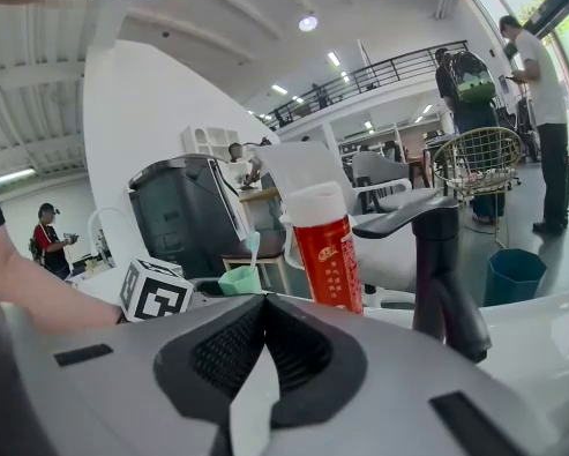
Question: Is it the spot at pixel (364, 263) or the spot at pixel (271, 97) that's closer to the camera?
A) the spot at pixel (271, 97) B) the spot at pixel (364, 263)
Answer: B) the spot at pixel (364, 263)

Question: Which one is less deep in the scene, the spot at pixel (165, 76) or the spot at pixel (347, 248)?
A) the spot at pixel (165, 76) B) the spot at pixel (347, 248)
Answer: B) the spot at pixel (347, 248)

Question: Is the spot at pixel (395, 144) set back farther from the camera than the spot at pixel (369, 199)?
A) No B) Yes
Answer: B) Yes

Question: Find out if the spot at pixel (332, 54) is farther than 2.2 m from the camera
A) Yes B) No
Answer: A) Yes

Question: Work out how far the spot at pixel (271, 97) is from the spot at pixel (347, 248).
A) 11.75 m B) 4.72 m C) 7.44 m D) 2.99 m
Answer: C) 7.44 m

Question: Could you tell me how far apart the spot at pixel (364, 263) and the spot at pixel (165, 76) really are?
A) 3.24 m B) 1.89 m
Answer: A) 3.24 m

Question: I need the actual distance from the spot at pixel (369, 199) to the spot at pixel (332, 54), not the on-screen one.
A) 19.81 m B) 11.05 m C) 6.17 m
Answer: C) 6.17 m

